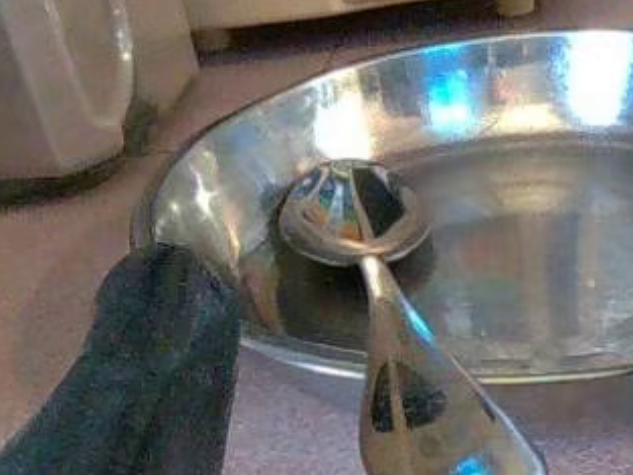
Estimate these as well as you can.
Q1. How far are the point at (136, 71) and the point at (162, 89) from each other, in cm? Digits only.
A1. 2

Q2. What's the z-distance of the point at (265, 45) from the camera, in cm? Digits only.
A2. 42

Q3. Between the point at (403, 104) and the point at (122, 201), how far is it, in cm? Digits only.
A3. 10

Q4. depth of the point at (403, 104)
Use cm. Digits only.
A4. 26

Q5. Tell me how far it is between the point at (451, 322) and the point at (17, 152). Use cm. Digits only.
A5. 17

